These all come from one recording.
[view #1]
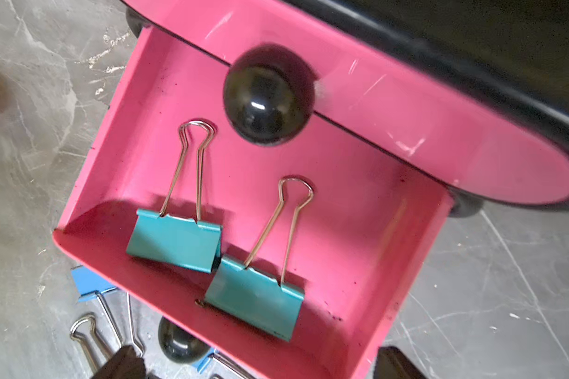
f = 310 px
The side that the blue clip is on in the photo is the left.
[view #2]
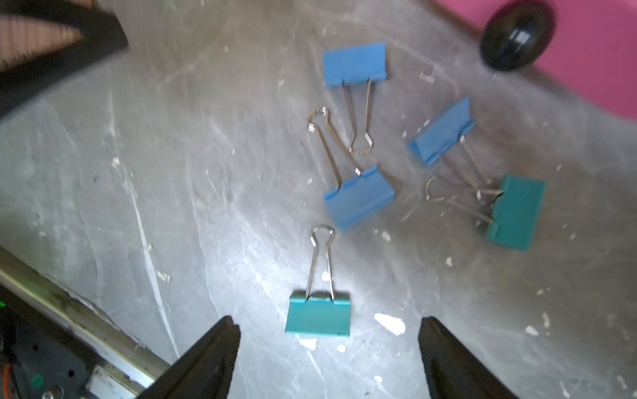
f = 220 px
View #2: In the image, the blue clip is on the right.
